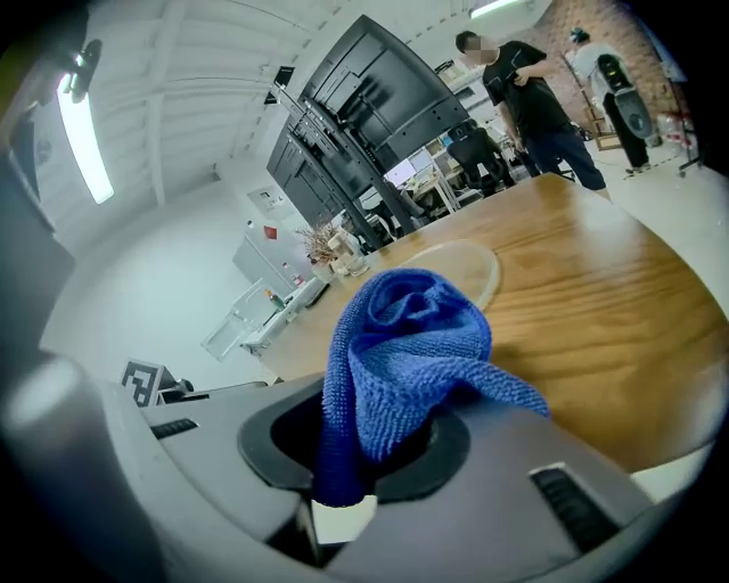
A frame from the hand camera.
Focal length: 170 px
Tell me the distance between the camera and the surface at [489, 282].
18.9 centimetres.
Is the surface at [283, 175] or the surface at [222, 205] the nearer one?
The surface at [283, 175].
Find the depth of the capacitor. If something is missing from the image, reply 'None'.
None
